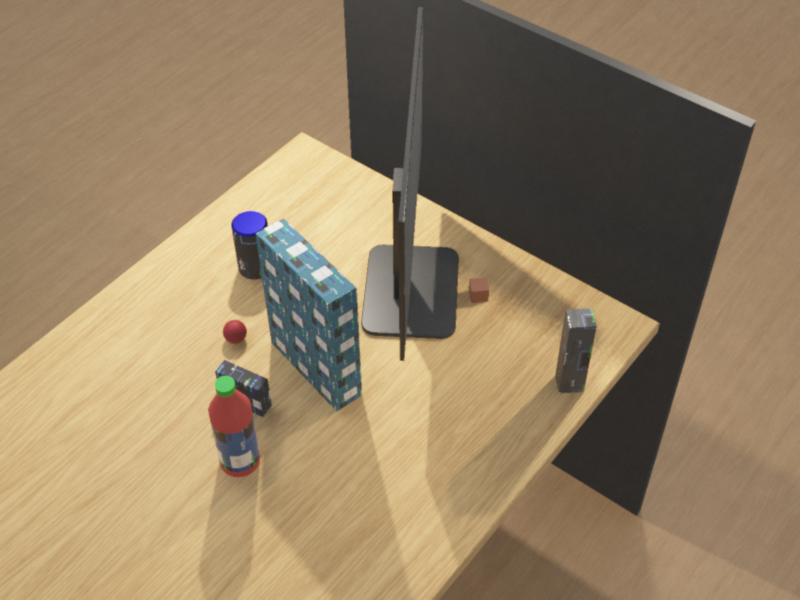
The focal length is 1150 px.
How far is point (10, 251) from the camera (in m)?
3.408
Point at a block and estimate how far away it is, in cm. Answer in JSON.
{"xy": [478, 290], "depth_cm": 207.1}
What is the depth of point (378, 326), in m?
2.045
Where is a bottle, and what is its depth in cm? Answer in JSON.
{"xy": [233, 429], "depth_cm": 175.2}
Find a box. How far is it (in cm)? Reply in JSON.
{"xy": [311, 313], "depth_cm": 180.0}
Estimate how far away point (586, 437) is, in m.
2.739
